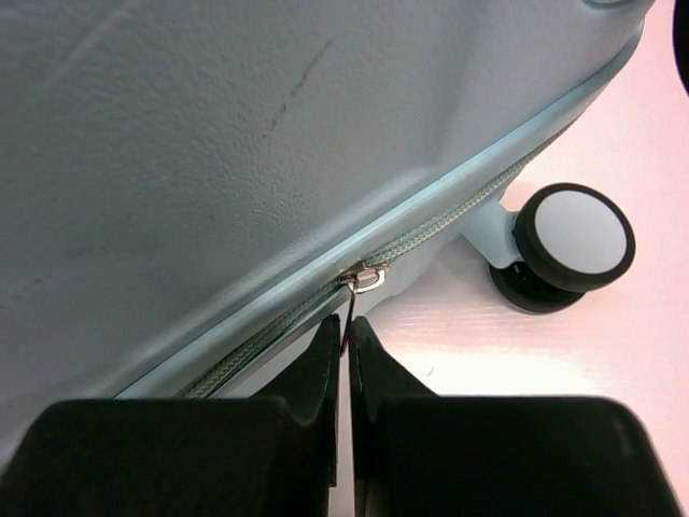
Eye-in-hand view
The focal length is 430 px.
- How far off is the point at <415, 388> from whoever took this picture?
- Looks like 8.4 centimeters.
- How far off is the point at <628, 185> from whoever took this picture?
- Looks like 26.0 centimeters.
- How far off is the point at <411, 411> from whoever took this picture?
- Looks like 3.3 centimeters.
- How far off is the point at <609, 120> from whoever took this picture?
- Looks like 27.7 centimeters.
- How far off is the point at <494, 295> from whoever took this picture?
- Looks like 23.7 centimeters.
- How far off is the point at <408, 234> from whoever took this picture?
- Looks like 12.6 centimeters.
